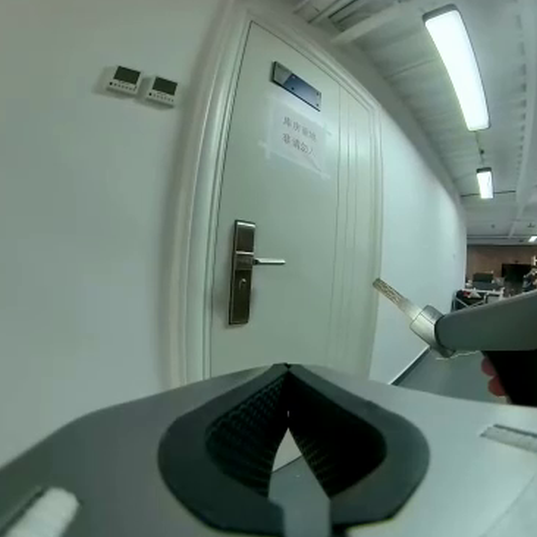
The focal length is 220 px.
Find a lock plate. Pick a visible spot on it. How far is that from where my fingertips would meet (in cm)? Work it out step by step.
Where the fingertips would meet: pixel (302, 360), depth ≈ 11.0 cm
Lock plate: pixel (239, 270), depth ≈ 67.4 cm
Forward = object depth − fingertip depth = 67.4 − 11.0 = 56.4 cm
Right of the fingertips ≈ -15.6 cm
Down from the fingertips ≈ -1.6 cm
Total distance = √(forward² + right² + down²) = √(56.4² + (-15.6)² + (-1.6)²) = 58.5 cm
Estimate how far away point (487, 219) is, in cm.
316.4
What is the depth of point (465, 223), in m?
3.467
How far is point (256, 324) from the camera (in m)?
0.730
